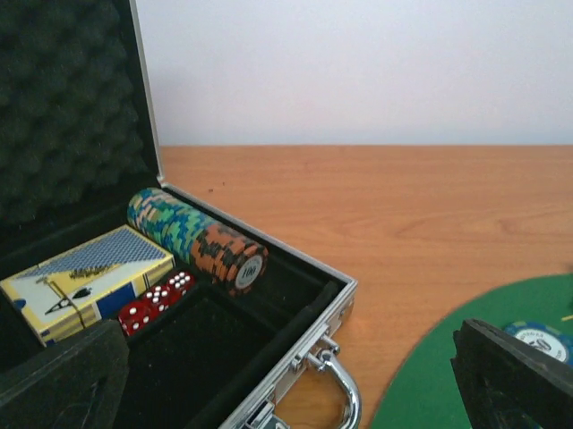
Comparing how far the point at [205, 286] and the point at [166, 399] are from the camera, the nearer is the point at [166, 399].
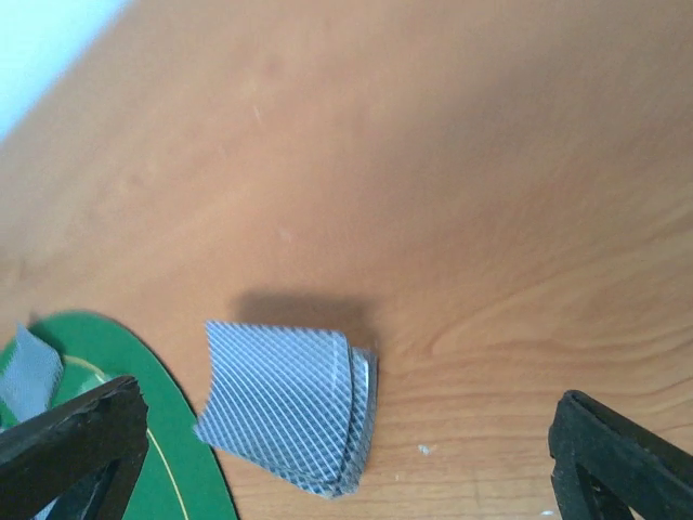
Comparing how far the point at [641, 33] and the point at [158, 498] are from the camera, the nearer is the point at [641, 33].
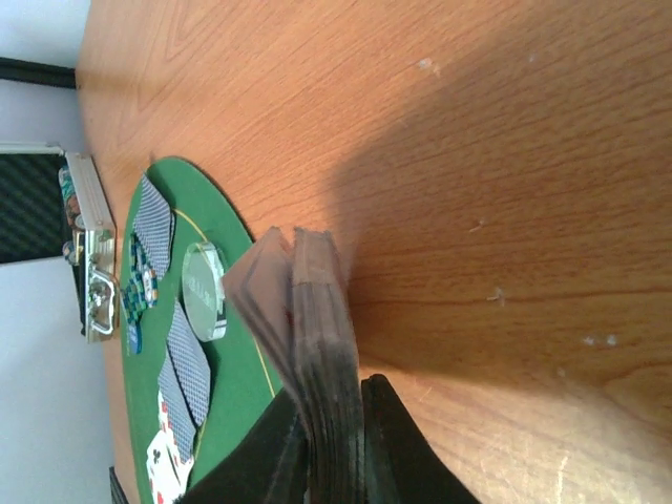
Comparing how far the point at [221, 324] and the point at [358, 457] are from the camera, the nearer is the point at [358, 457].
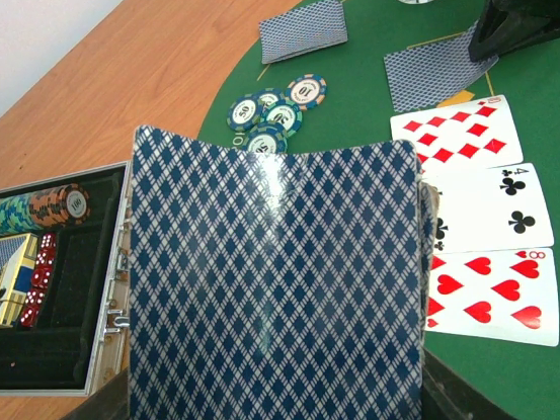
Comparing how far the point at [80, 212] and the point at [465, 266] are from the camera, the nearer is the point at [465, 266].
